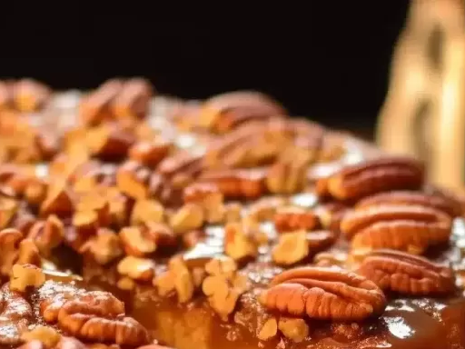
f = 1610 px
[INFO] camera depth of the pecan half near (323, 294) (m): 0.401
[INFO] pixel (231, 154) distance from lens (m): 0.508
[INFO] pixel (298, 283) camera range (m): 0.411
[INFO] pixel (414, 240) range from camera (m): 0.435
